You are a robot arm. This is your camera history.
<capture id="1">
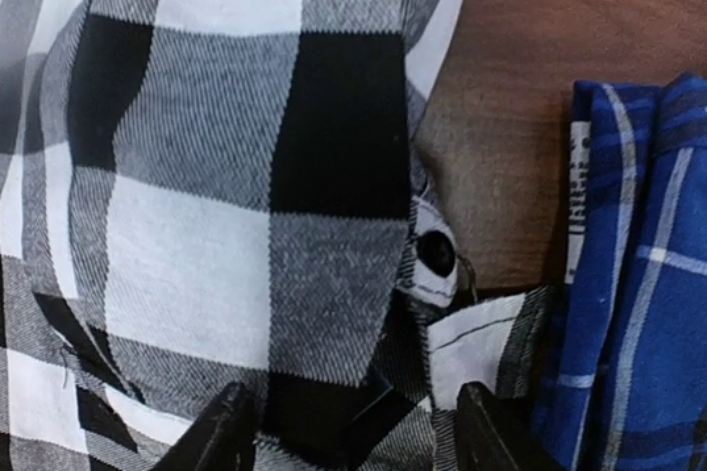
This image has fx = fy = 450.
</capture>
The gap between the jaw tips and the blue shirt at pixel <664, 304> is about 7.7 cm.
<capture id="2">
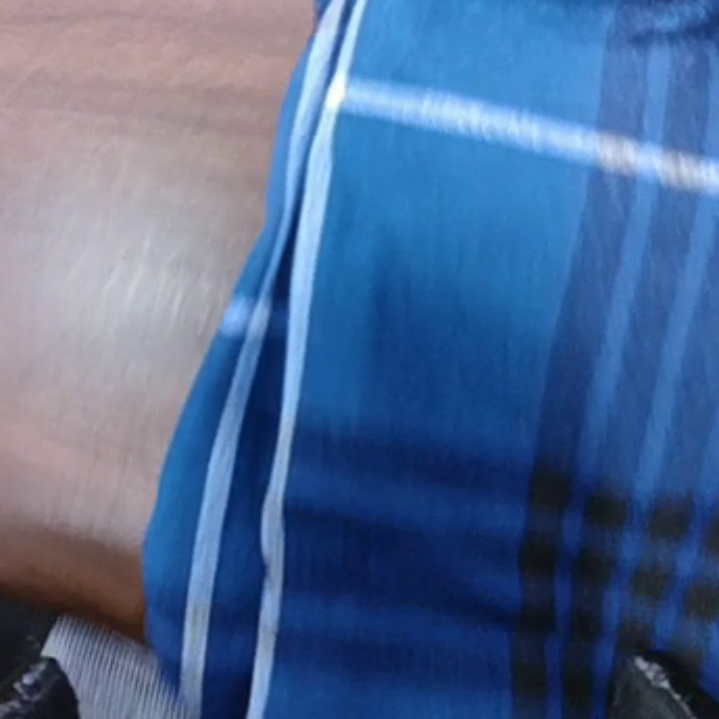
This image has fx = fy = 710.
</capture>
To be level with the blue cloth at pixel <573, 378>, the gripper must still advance 1.1 cm.
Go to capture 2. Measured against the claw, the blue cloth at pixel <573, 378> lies right.
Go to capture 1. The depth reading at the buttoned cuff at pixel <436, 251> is 11.0 cm.
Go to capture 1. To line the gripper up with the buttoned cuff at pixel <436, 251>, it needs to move 2.1 cm right.
